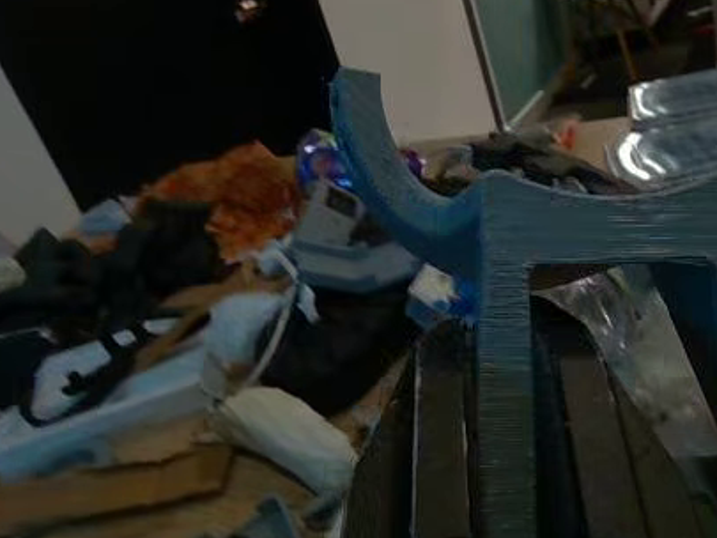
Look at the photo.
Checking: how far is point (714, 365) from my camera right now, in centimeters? 8.7 cm
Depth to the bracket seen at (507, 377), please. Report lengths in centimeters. 8.5 cm
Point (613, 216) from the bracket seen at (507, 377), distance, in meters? 0.026 m
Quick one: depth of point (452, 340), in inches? 3.9 in
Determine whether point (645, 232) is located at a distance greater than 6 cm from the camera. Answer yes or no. yes
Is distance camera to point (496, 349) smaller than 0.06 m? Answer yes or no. no
